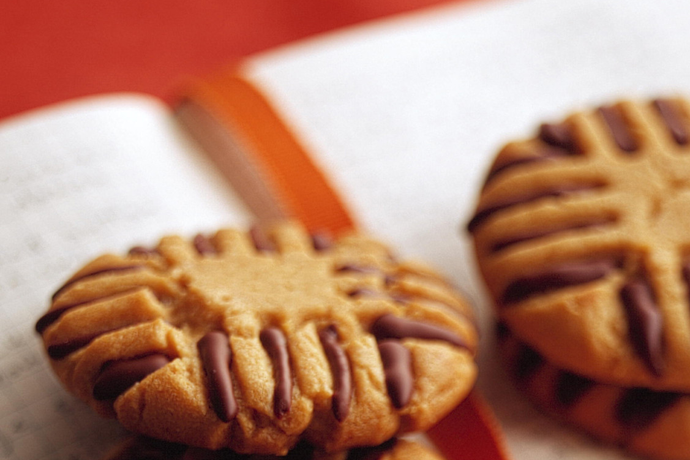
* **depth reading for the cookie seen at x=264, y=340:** 217 mm
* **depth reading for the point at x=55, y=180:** 270 mm
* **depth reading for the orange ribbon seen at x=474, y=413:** 256 mm
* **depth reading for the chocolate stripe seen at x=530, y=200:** 254 mm
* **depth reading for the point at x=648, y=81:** 317 mm
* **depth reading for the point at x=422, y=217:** 290 mm
